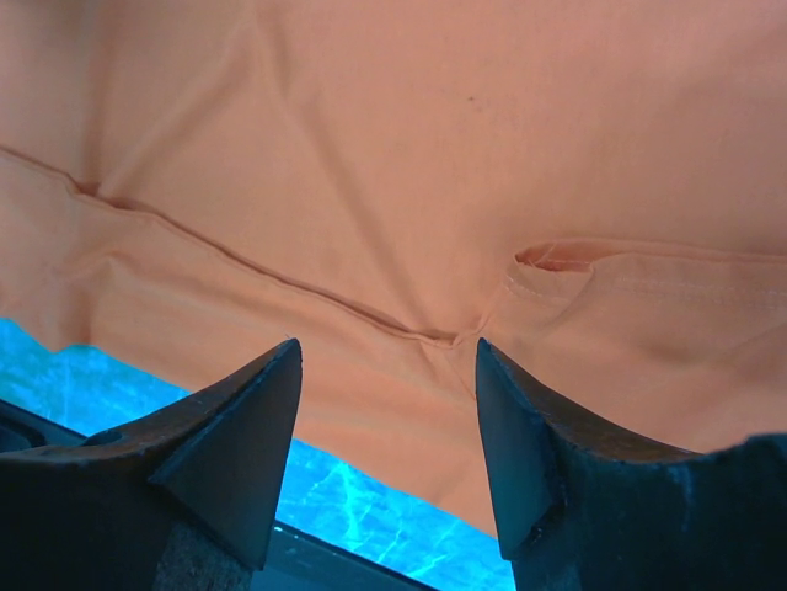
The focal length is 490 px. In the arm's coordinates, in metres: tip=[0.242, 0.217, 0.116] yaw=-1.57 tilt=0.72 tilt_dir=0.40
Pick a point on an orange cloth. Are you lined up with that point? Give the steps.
Orange cloth: pixel (236, 177)
Where the gripper would land if it went straight down: (462, 284)
Error right in the picture: about -0.130 m
Error up in the picture: about 0.055 m
Picture right, in the arm's axes = (cos(yaw), sin(yaw)) = (cos(-1.57), sin(-1.57)) = (0.001, -1.000)
Picture up, in the arm's axes = (-sin(yaw), cos(yaw)) = (1.000, 0.001)
Move = error right * picture right + error up * picture up = -0.130 * (0.001, -1.000) + 0.055 * (1.000, 0.001) = (0.055, 0.130) m
New position = tip + move = (0.242, 0.217) + (0.055, 0.130) = (0.297, 0.347) m
Distance to move = sqrt(0.055^2 + 0.130^2) = 0.141 m
Lined up (within 0.02 m)? 0.141 >= 0.02, so no
